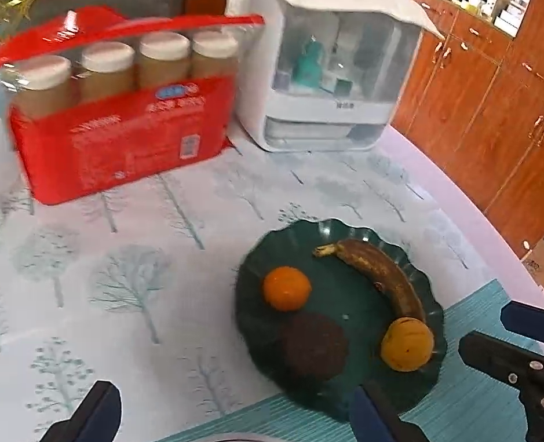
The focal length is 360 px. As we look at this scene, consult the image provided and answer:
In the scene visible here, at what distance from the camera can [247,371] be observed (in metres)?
0.310

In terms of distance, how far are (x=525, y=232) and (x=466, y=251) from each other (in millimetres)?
1479

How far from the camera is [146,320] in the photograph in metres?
0.324

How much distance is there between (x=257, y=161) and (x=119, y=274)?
0.909 feet

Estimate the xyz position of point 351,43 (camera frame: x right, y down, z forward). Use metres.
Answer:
(0.121, -0.267, 0.474)

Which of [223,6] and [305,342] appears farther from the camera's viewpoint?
[223,6]

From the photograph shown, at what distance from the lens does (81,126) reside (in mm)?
343

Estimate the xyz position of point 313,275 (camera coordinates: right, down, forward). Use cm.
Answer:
(4.7, 6.0, 39.8)

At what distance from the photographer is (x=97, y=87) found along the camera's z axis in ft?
1.086

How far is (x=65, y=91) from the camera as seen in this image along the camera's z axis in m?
0.310

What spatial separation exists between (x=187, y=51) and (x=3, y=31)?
1.008 ft

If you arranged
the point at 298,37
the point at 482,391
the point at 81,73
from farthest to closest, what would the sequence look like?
the point at 298,37 > the point at 482,391 > the point at 81,73

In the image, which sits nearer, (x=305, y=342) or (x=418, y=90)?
(x=305, y=342)

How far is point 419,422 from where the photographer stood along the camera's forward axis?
0.303 metres

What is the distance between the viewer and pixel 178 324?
32.9cm

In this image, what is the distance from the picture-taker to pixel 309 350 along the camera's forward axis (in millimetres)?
280

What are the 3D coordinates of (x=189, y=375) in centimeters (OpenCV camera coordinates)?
(-7.4, 13.9, 29.5)

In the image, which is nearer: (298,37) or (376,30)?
(298,37)

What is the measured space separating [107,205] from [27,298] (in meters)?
0.157

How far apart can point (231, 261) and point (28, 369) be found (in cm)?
24.7

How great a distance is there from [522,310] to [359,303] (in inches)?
8.78

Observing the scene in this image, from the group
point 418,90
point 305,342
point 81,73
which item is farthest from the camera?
point 418,90

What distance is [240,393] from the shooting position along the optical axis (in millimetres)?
294
